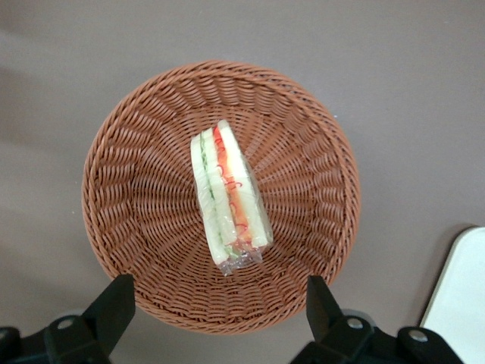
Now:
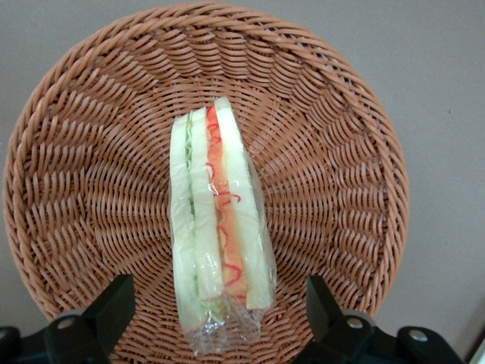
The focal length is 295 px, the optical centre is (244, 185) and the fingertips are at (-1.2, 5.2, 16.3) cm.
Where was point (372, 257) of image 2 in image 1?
[340, 219]
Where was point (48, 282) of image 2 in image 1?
[116, 262]
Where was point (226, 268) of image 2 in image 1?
[237, 226]
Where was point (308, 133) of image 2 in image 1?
[286, 136]
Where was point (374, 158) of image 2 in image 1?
[330, 149]
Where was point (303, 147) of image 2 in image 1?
[283, 147]
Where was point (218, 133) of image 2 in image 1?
[222, 145]
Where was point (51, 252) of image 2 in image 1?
[115, 241]
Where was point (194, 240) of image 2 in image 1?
[215, 211]
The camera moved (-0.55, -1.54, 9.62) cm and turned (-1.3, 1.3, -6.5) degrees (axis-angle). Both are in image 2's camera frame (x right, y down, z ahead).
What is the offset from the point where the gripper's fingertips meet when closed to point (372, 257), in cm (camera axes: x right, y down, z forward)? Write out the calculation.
In image 1: (340, 219)
Lens distortion: small
With the camera's turn undone = (340, 219) rotated by (1.3, -1.3, 6.5) degrees = (328, 222)
Shift in x = 328 - 372 = -44 px
Pixels from centre = 328 - 244 = 84 px
Depth = (focal length * move right - pixels from centre * move ahead) / shift = (295 * (-0.55) - 84 * 9.62) / (-44) = (-162.25 - 808.08) / (-44) = -970.33 / (-44) = 22.1 cm
Right of the camera = (x - centre x) * depth / focal length = (372 - 244) * 22.1 / 295 = 9.6 cm
Down from the camera = (y - centre y) * depth / focal length = (257 - 185) * 22.1 / 295 = 5.4 cm
Offset = (right, down, depth) - fingertips = (9.6, 5.4, 22.1) - (-1.2, 5.2, 16.3) = (10.8, 0.2, 5.8) cm
Is that point where the fingertips would close? no
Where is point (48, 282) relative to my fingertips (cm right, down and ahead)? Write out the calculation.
In image 1: (116, 262)
Lens distortion: small
With the camera's turn undone = (116, 262) rotated by (1.3, -1.3, 6.5) degrees = (101, 240)
Shift in x = 101 - 48 = 53 px
Pixels from centre = 101 - 244 = -143 px
Depth = (focal length * move right - pixels from centre * move ahead) / shift = (295 * (-0.55) - (-143) * 9.62) / 53 = (-162.25 - (-1375.66)) / 53 = 1213.41 / 53 = 22.9 cm
Right of the camera = (x - centre x) * depth / focal length = (48 - 244) * 22.9 / 295 = -15.2 cm
Down from the camera = (y - centre y) * depth / focal length = (282 - 185) * 22.9 / 295 = 7.5 cm
Offset = (right, down, depth) - fingertips = (-15.2, 7.5, 22.9) - (-1.2, 5.2, 16.3) = (-14.0, 2.3, 6.6) cm
Is that point where the fingertips would close? no
